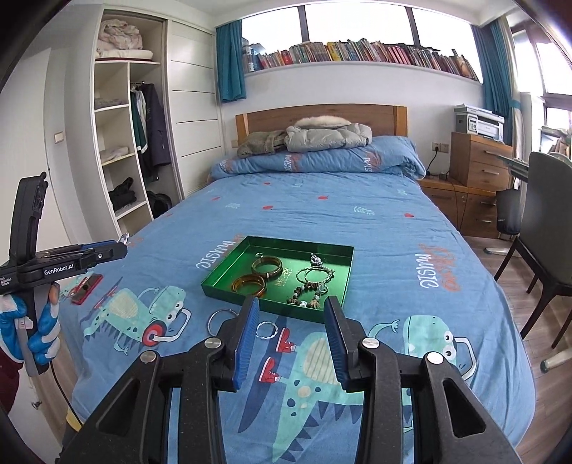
- How do the green tray at (221,278) and the point at (320,150) compare, which is closer to the camera?
Options: the green tray at (221,278) | the point at (320,150)
- the green tray at (221,278)
- Tell me the distance between the camera and the point at (412,175).
Options: 0.68 m | 1.31 m | 2.50 m | 4.77 m
- 1.31 m
- Who's farther from the camera here, the point at (406,87) or the point at (433,344)?
Options: the point at (433,344) | the point at (406,87)
- the point at (406,87)
- Give me the range from the camera to the point at (161,128).
Options: 1.32 m | 0.71 m
- 1.32 m
- What is the true 3D distance from the green tray at (221,278) to the point at (406,87)?
Options: 3.34 m | 2.04 m
- 2.04 m
- I want to know how far the point at (161,128) is from the point at (268,70).
Options: 1.98 m | 1.12 m | 0.64 m | 3.49 m
- 1.12 m
- Quick one: depth of the point at (268,70)?
Options: 1.61 m | 0.65 m | 1.02 m
- 1.61 m
